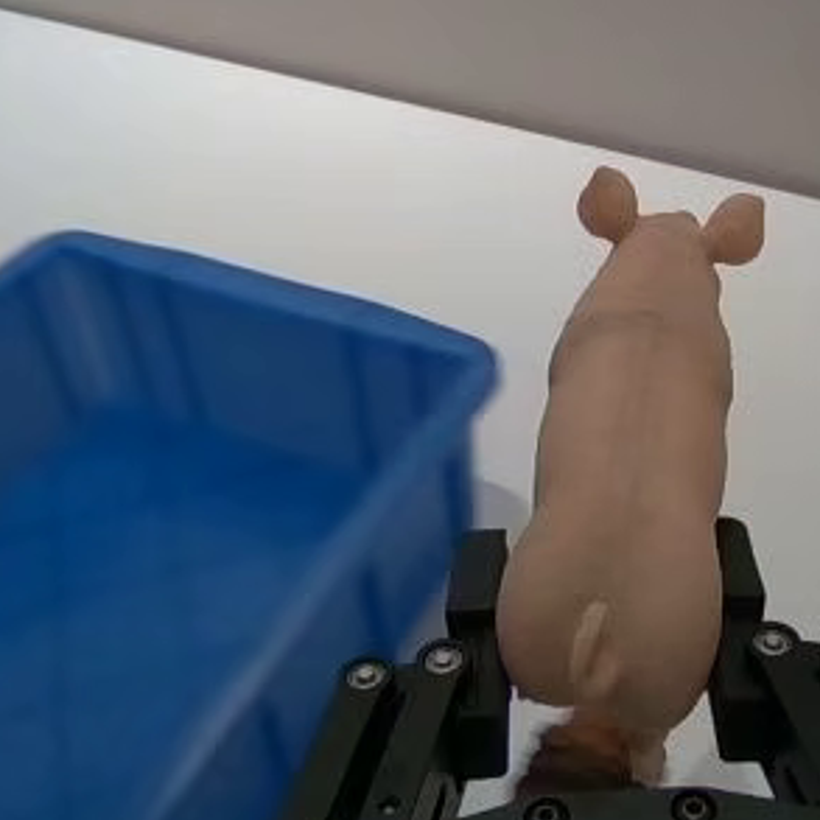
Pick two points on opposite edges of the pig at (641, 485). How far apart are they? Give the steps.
Physical size ≈ 2.7 cm
Edges: (536, 471), (719, 497)
Size in pixels = sqrt((719 - 536)^2 + (497 - 471)^2) = 185 px
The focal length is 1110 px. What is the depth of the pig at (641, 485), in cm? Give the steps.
Depth = focal length * physical size / size in pixels = 1110 * 2.7 / 185 = 16.2 cm
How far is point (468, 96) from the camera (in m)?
0.615
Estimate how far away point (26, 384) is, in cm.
37.8
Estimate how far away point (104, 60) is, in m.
0.673
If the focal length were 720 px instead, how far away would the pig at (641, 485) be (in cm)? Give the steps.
Depth = focal length * physical size / size in pixels = 720 * 2.7 / 185 = 10.5 cm
